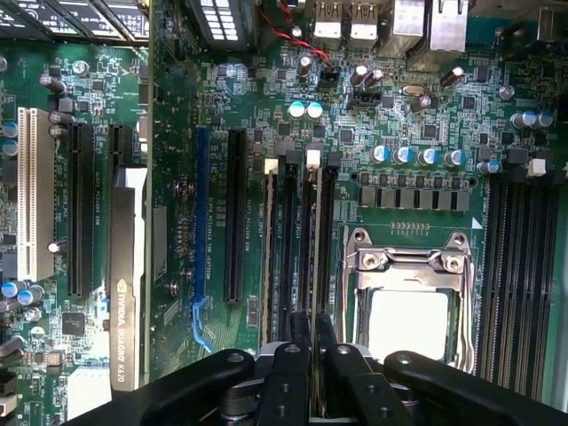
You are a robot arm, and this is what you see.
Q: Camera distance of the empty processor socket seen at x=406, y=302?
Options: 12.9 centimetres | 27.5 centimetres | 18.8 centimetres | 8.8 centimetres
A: 18.8 centimetres
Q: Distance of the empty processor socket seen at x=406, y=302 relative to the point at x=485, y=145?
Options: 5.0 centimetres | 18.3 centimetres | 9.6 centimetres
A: 9.6 centimetres
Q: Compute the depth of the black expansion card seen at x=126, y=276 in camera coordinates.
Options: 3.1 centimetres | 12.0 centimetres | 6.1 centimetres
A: 12.0 centimetres
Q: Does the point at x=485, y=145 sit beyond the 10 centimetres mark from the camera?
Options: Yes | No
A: Yes
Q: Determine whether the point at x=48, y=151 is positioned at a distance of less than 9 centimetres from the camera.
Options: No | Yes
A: No
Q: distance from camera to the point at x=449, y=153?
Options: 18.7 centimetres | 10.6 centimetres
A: 18.7 centimetres
